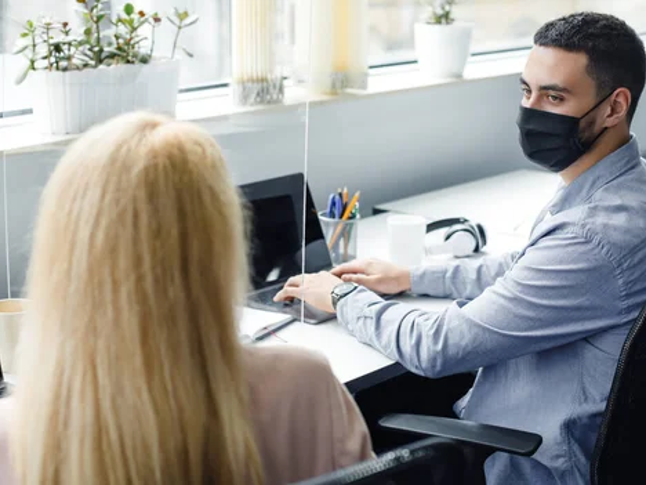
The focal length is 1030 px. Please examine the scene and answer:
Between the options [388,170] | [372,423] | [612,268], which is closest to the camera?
[612,268]

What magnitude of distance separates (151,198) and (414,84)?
188cm

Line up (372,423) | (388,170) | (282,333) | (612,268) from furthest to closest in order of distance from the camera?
1. (388,170)
2. (372,423)
3. (282,333)
4. (612,268)

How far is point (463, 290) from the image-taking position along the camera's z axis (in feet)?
6.45

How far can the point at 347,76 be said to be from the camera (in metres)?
2.56

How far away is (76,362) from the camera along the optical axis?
36.5 inches

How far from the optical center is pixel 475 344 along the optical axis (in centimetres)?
159

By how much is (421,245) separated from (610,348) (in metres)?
0.65

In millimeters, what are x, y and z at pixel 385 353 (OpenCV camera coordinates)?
(104, 183, 1711)

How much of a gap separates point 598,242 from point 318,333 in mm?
528

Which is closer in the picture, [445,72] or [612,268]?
[612,268]

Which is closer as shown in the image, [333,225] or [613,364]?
[613,364]

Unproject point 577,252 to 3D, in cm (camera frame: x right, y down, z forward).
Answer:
(38, 1, 155)

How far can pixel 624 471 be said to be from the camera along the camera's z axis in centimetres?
150

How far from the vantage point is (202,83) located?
202 centimetres

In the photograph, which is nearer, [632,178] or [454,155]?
[632,178]

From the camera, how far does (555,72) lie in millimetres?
1712

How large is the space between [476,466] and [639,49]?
952 millimetres

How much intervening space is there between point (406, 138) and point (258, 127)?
2.98 feet

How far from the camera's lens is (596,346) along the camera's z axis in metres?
1.58

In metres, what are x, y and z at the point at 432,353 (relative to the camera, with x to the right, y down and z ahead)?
(0.17, 0.17, 1.62)

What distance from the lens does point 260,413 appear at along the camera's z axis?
41.1 inches

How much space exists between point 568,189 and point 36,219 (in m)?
0.97
